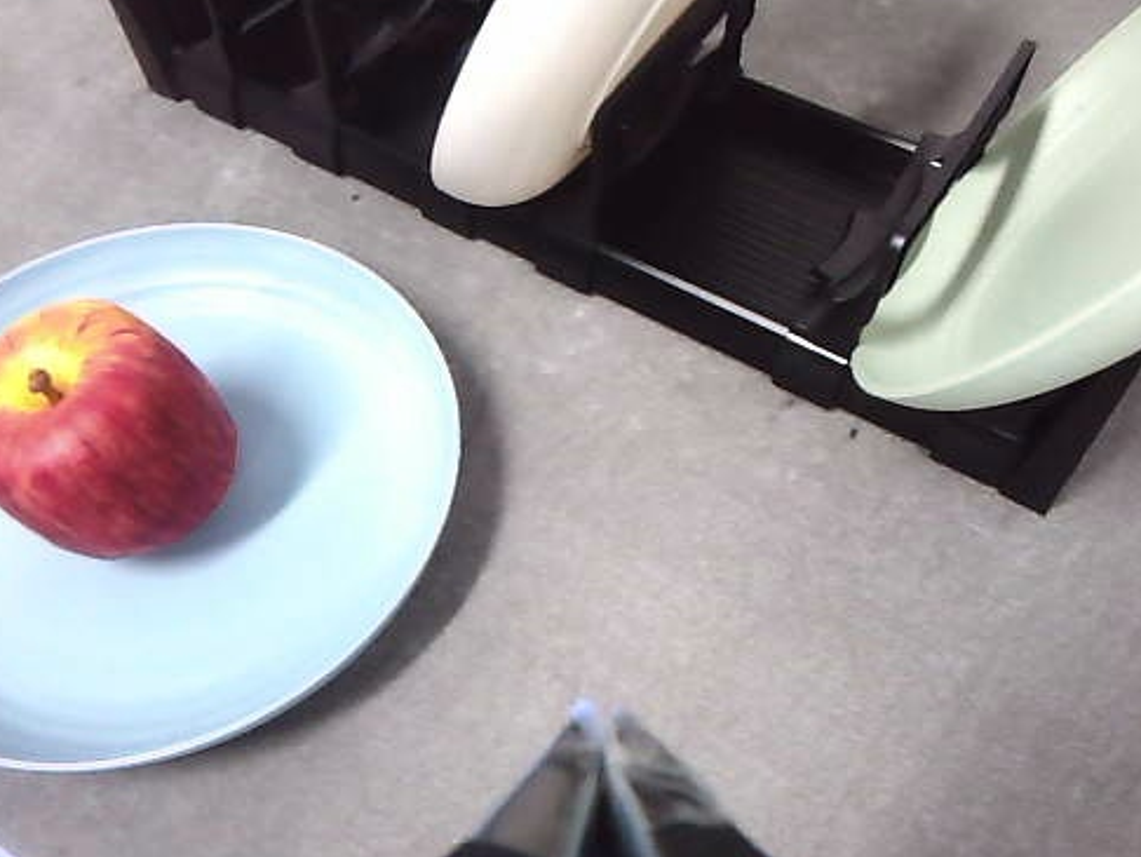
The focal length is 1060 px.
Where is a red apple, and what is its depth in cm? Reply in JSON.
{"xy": [95, 428], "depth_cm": 28.8}
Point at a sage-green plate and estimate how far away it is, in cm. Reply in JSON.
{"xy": [1111, 212], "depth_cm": 32.7}
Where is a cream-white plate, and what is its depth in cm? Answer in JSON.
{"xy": [536, 73], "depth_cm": 27.0}
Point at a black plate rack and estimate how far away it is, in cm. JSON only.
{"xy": [728, 203], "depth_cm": 41.0}
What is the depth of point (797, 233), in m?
0.40
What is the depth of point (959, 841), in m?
0.29
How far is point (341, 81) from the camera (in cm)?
40.4
